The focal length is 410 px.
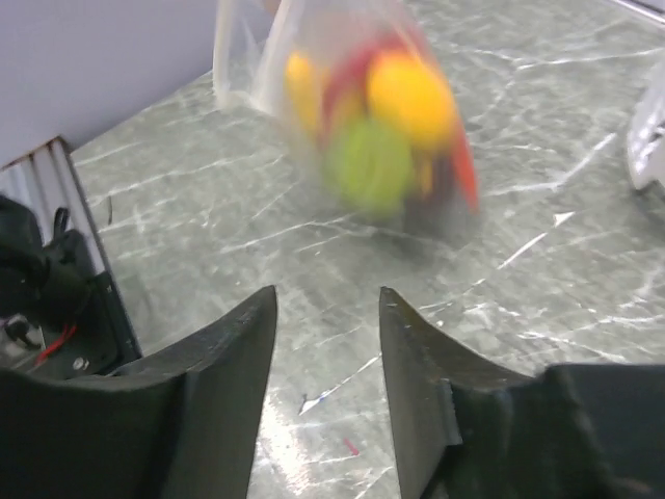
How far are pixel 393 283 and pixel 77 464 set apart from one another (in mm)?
361

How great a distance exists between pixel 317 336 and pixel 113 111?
0.497 meters

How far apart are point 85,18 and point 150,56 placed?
3.50 inches

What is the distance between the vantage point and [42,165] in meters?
0.585

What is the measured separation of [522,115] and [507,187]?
0.104 meters

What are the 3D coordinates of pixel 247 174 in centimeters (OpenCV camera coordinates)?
(-11.4, -9.0, 50.2)

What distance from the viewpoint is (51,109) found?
1.890 ft

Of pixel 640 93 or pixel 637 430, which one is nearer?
pixel 637 430

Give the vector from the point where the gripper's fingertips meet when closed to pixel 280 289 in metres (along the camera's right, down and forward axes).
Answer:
(-0.056, 0.025, 0.267)

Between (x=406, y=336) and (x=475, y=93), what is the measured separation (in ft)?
1.560

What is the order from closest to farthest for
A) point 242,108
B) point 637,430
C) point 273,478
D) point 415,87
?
point 637,430, point 415,87, point 273,478, point 242,108

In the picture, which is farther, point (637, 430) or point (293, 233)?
point (293, 233)

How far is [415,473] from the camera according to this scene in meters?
0.080

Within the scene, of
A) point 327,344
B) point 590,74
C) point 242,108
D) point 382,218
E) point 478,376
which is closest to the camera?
point 478,376

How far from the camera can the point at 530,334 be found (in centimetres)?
35.0

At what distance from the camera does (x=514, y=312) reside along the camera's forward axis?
1.186ft

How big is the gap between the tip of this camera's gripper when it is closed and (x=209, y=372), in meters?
0.074

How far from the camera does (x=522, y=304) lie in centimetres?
36.4

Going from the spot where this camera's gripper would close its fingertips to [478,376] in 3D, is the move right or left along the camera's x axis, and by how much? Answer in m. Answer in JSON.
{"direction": "right", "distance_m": 0.030}

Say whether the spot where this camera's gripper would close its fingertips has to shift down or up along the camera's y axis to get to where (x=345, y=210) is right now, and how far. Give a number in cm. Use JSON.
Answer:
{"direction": "up", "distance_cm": 5.9}

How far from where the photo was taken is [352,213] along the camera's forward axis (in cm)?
44.5

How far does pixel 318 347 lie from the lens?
38.0 cm

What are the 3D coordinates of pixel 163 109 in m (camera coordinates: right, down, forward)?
(-0.260, -0.203, 0.598)

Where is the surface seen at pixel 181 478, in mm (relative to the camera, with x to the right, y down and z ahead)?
(-28, 40, 70)

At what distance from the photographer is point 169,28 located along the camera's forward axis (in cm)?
58.4

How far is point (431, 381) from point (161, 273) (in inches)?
17.40

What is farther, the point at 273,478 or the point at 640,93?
the point at 640,93
